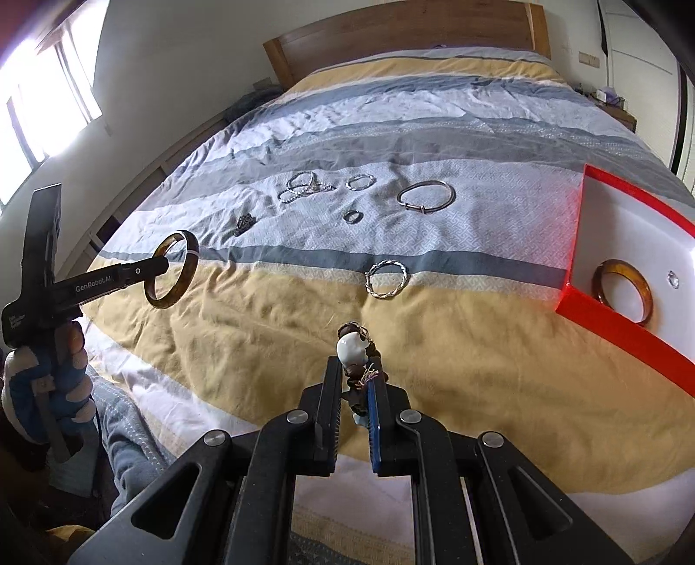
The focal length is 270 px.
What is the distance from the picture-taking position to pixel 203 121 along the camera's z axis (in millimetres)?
1411

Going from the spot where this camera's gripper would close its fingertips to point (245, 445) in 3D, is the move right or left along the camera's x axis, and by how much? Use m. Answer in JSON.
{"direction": "left", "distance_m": 0.032}

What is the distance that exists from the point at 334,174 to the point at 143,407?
414mm

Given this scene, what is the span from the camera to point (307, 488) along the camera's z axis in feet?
0.454

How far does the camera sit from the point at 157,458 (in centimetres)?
16.4

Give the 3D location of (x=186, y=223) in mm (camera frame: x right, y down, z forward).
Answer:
(-344, -151, 460)

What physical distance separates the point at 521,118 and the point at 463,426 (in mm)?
605

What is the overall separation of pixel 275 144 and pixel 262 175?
200 millimetres

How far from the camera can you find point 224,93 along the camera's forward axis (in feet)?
4.828

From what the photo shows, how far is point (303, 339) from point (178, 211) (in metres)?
0.557

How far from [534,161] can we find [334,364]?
0.388 m

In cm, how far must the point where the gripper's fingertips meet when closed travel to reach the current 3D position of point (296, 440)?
6.3

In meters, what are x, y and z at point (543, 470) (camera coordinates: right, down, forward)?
(0.120, 0.110, 0.110)

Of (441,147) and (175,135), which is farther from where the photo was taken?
(175,135)

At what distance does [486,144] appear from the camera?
34.0cm

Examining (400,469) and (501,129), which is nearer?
(400,469)

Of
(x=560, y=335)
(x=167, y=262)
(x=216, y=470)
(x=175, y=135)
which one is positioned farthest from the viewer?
(x=175, y=135)

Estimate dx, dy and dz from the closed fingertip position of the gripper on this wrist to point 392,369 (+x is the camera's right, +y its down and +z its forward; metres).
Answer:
(0.027, 0.016, 0.058)

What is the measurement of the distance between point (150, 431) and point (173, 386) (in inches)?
2.36

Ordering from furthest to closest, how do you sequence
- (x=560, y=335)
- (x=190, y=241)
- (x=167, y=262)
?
(x=167, y=262), (x=190, y=241), (x=560, y=335)

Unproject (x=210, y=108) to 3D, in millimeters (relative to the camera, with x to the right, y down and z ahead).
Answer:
(-1068, -1405, 1416)

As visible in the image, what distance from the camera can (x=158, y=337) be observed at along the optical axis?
0.908 ft

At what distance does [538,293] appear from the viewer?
0.184 meters

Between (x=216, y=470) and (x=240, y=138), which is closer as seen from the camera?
(x=216, y=470)

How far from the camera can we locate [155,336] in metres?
0.281

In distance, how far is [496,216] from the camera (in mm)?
243

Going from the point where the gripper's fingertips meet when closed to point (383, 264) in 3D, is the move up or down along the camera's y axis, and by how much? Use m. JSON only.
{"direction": "up", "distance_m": 0.066}
